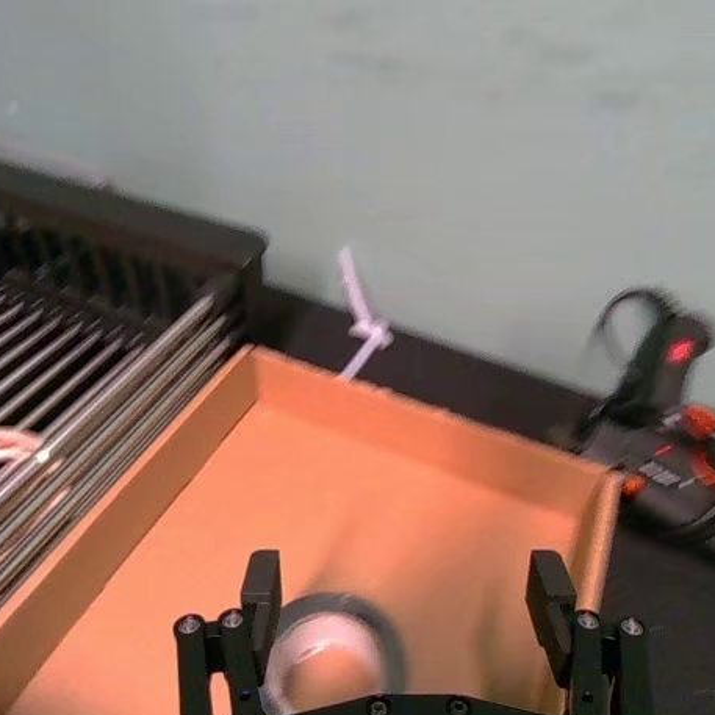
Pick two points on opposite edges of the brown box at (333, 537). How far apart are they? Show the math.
Real size ≈ 23.6 cm
Endpoints: (41, 565), (616, 510)
Size in the image = √((616 − 41)² + (565 − 510)²) = 578 px
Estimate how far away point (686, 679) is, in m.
0.255
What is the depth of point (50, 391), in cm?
35.0
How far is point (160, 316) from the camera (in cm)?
37.8
